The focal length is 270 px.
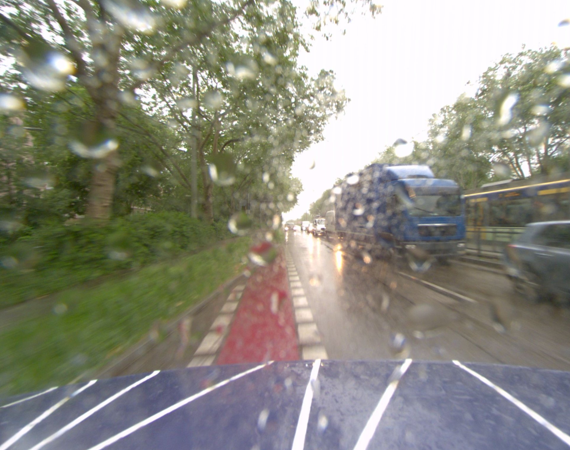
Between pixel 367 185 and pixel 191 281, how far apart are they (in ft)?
25.6

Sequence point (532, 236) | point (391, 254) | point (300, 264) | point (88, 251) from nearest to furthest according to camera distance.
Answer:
point (532, 236), point (88, 251), point (391, 254), point (300, 264)

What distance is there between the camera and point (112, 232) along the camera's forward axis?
8.49 metres

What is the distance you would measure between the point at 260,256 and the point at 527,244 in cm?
1047

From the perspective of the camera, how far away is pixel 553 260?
3902 mm

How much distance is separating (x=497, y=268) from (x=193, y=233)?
570 inches

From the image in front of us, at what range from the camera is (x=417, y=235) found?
806 cm

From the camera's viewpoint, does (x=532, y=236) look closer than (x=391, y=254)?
Yes

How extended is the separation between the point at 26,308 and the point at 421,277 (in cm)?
908

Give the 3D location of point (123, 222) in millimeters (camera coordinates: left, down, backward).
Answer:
(6255, -115, -11523)

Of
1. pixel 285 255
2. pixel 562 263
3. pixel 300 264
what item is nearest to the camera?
pixel 562 263

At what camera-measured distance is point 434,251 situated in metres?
8.03

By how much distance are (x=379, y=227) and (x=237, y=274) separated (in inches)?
220

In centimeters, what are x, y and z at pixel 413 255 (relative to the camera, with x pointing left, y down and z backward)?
(-412, 97, -808)

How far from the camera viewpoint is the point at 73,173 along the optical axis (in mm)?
25269

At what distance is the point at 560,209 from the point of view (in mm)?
8586

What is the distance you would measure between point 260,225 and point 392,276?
5731 cm

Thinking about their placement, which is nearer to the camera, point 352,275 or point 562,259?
point 562,259

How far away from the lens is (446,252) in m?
8.08

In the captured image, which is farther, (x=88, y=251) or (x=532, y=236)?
(x=88, y=251)

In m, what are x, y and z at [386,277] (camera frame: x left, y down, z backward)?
(-2.99, 1.54, -7.51)

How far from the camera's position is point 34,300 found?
6083 millimetres

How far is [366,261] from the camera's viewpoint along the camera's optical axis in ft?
35.7
